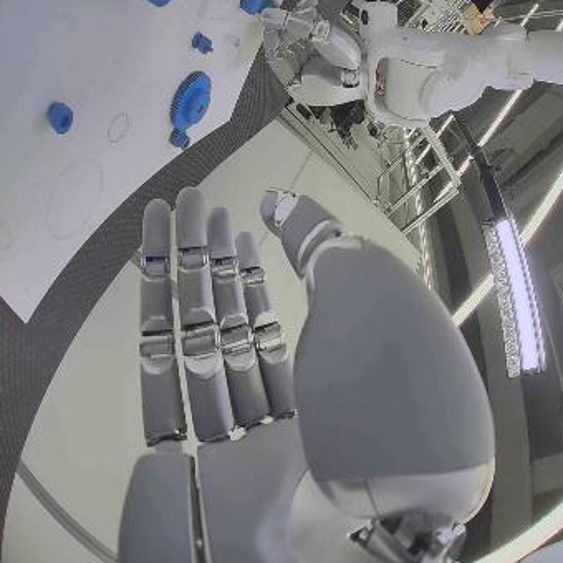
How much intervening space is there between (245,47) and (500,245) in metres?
0.754

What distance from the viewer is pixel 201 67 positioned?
217 millimetres

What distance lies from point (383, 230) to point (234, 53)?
1.257 metres

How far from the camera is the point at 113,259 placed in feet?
1.018

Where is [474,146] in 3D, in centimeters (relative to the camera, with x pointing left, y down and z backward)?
(-62.3, -36.8, -51.0)

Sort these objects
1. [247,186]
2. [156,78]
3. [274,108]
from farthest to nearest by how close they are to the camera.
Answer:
[247,186]
[274,108]
[156,78]

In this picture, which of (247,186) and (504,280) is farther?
(247,186)

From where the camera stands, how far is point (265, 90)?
475 millimetres

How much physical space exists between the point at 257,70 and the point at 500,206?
739 mm

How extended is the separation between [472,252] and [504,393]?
131.5 centimetres

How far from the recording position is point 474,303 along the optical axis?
49.32 inches

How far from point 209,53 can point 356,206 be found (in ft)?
4.028

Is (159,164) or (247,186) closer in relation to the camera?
(159,164)

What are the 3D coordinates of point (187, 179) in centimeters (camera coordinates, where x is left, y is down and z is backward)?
(20.0, -17.0, -43.8)

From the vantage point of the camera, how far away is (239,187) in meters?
1.171

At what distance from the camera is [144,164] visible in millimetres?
246

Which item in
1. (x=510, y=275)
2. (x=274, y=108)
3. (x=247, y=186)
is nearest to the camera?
(x=510, y=275)

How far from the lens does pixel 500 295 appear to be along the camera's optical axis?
0.439m

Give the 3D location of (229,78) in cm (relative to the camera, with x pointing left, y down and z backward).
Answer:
(8.8, -25.1, -29.3)

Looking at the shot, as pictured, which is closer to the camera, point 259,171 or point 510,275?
point 510,275

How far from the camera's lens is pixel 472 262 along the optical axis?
6.377ft

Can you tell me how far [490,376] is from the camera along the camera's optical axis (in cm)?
153.2

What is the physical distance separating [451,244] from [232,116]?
2.922 meters
